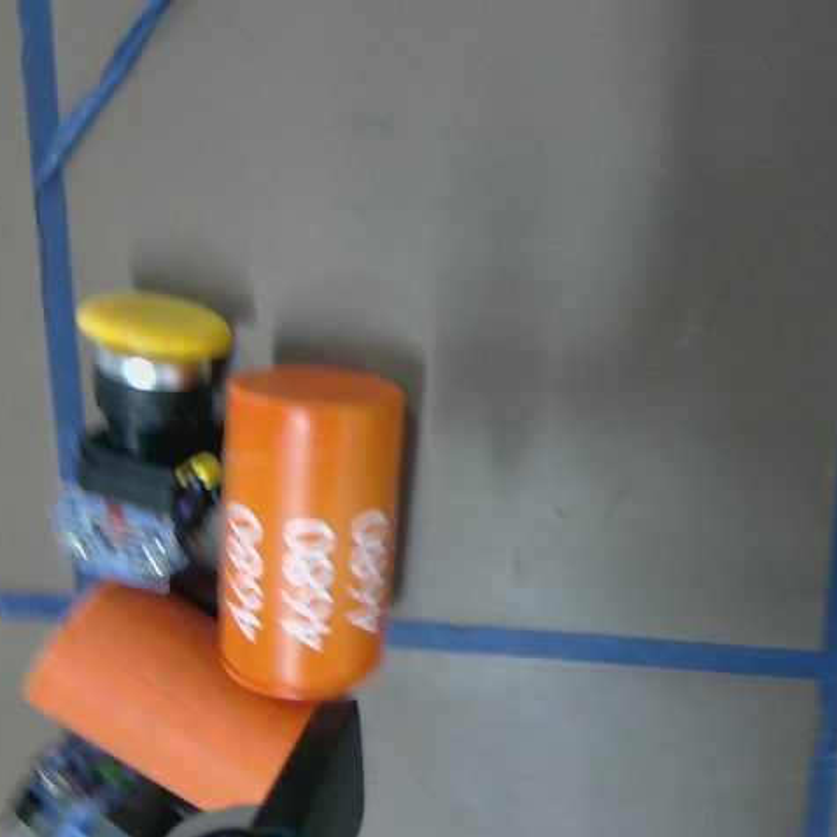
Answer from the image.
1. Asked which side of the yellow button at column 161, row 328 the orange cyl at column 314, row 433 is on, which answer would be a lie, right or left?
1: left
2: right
1: left
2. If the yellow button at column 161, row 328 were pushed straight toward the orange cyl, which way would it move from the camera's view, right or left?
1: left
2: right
2: right
